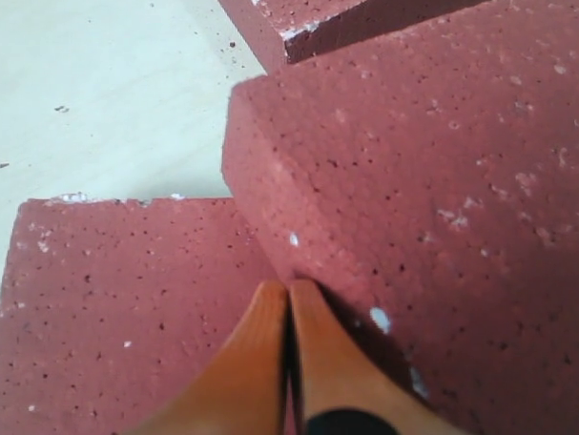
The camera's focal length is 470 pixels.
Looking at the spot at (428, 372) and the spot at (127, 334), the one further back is the spot at (127, 334).
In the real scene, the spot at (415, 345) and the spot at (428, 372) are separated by 6 mm, point to point.
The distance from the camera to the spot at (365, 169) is 117 mm.
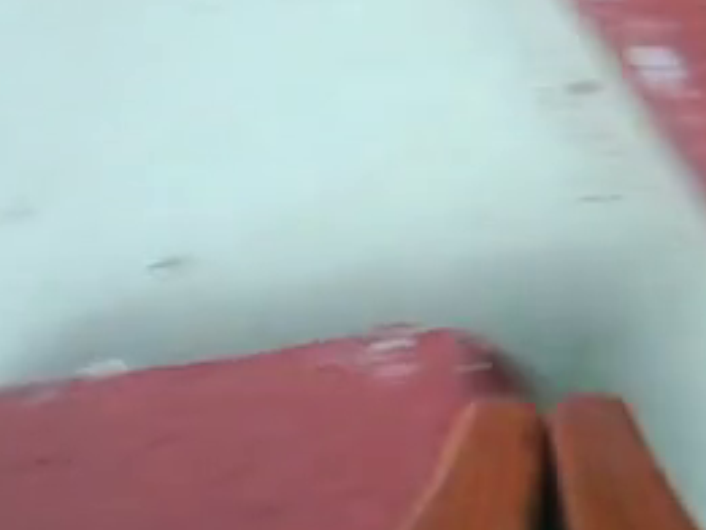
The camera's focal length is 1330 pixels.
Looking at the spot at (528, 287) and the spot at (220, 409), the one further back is the spot at (528, 287).
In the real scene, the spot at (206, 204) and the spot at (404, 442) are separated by 84 mm, point to point.
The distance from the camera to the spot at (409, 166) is 270 mm.
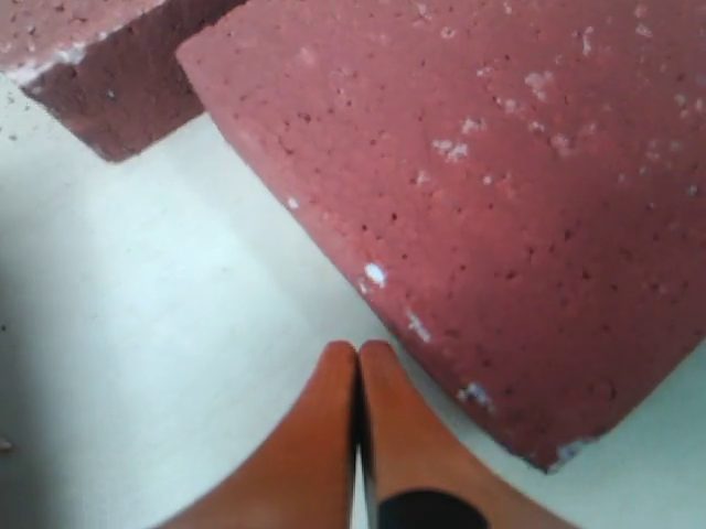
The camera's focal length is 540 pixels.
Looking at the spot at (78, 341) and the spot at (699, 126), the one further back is the spot at (78, 341).
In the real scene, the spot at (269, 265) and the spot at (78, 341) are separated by 56 mm, point to point.
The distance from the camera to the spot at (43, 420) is 145 mm.
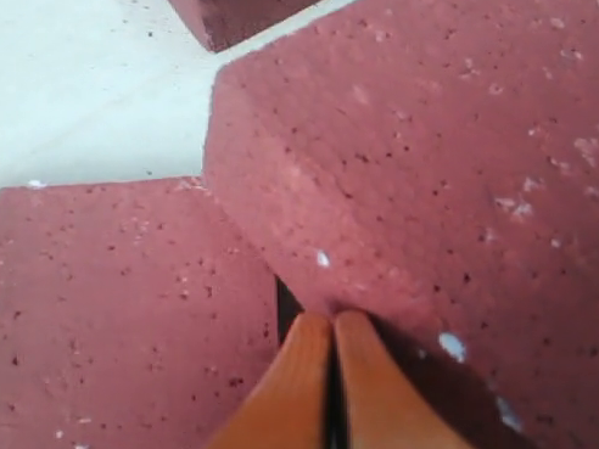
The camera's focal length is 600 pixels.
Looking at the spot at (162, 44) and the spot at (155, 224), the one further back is the spot at (162, 44).
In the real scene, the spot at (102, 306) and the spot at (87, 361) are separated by 13 mm, point to point.
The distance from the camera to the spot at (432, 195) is 113 mm.
